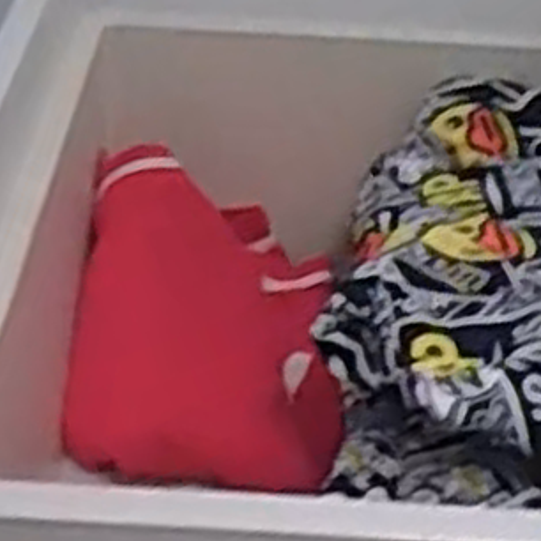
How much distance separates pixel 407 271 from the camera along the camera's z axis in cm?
67.4

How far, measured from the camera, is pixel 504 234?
69.8 centimetres

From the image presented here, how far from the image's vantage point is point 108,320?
2.867 feet

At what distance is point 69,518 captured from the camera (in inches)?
21.22

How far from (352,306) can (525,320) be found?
0.098 meters

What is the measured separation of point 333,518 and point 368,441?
15.5cm

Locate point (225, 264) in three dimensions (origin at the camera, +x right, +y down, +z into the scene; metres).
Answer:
(-0.031, -0.005, 0.912)

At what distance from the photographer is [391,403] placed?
70.7cm

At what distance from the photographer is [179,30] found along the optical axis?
84.7 cm

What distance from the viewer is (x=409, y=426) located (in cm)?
68.8

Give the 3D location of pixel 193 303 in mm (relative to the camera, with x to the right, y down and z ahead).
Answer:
(-52, 22, 893)

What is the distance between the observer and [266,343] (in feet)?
2.906

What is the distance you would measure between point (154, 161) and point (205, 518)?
14.76 inches

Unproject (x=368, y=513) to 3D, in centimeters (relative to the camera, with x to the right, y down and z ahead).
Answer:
(4.0, 9.9, 54.1)

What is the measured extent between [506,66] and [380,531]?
427 millimetres

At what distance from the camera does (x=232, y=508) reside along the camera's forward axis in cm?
54.5
